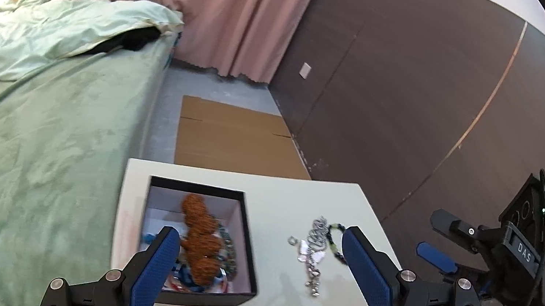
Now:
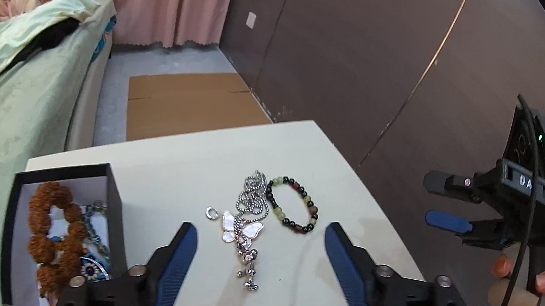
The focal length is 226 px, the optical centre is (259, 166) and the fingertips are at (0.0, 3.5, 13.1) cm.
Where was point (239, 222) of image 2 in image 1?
[310, 249]
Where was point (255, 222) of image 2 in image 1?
[319, 251]
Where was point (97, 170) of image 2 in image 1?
[233, 194]
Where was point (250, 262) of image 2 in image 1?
[316, 277]
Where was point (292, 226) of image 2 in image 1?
[340, 258]
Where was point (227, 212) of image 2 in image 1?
[303, 241]
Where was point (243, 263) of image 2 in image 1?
[310, 277]
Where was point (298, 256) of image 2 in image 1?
[342, 279]
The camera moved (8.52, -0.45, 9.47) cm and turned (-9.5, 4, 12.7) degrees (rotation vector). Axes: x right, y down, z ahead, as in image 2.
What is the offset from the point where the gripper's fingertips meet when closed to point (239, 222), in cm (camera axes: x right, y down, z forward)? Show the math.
Same point in image 1: (310, 249)
Lens distortion: too large to triangulate
Depth: about 20.6 cm
Right of the camera = (x - centre x) * depth / focal length = (239 - 259) * 20.6 / 226 = -1.8 cm
Down from the camera = (y - centre y) * depth / focal length = (222 - 166) * 20.6 / 226 = 5.1 cm
Offset = (right, down, depth) - fingertips = (-1.8, 5.1, 20.6) - (0.0, 3.5, 13.1) = (-1.8, 1.6, 7.5) cm
Between the fingers? no
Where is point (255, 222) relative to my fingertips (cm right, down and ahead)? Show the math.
Same point in image 1: (319, 251)
Lens distortion: too large to triangulate
Depth: about 21.7 cm
Right of the camera = (x - centre x) * depth / focal length = (255 - 259) * 21.7 / 226 = -0.4 cm
Down from the camera = (y - centre y) * depth / focal length = (222 - 166) * 21.7 / 226 = 5.4 cm
Offset = (right, down, depth) - fingertips = (-0.4, 5.4, 21.7) - (0.0, 3.5, 13.1) = (-0.4, 1.9, 8.6) cm
Between the fingers? no
